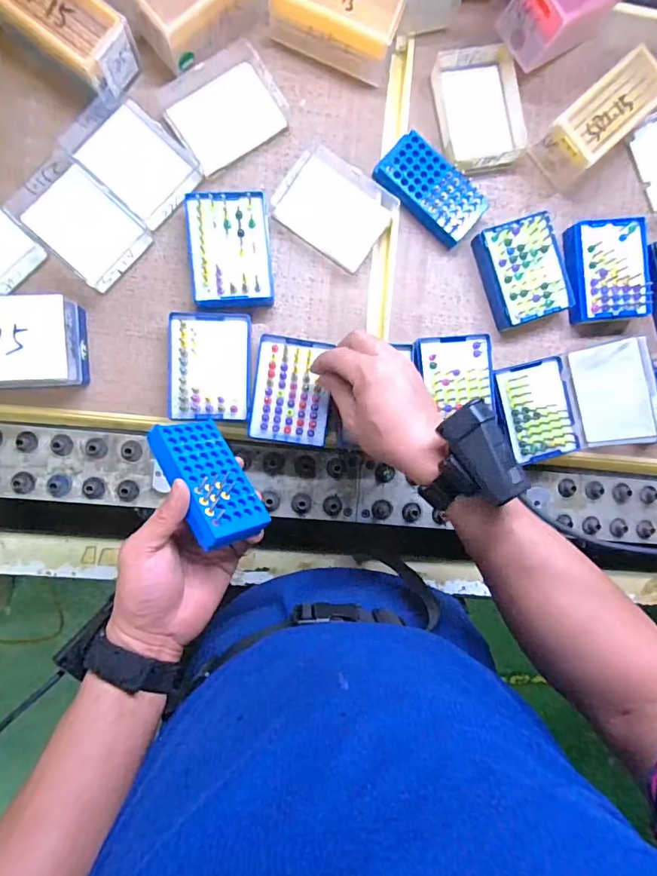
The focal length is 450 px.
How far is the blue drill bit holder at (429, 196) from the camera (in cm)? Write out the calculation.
Endpoints: (387, 151), (471, 229)
True size ≈ 11.9 cm
Apparent size = √((471 - 387)² + (229 - 151)²) = 115 px
Depth = focal length × true size / apparent size = 450 × 11.9 / 115 = 46.6 cm
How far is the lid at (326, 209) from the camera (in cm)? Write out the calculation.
Endpoints: (286, 174), (379, 239)
True size ≈ 11.9 cm
Apparent size = √((379 - 286)² + (239 - 174)²) = 113 px
Depth = focal length × true size / apparent size = 450 × 11.9 / 113 = 47.4 cm
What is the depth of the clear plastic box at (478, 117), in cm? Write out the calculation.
Endpoints: (466, 48), (488, 172)
True size ≈ 13.4 cm
Apparent size = √((488 - 466)² + (172 - 48)²) = 126 px
Depth = focal length × true size / apparent size = 450 × 13.4 / 126 = 47.9 cm
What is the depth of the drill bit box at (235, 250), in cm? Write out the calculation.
Endpoints: (229, 191), (229, 309)
True size ≈ 11.7 cm
Apparent size = 309 - 191 = 118 px
Depth = focal length × true size / apparent size = 450 × 11.7 / 118 = 44.6 cm
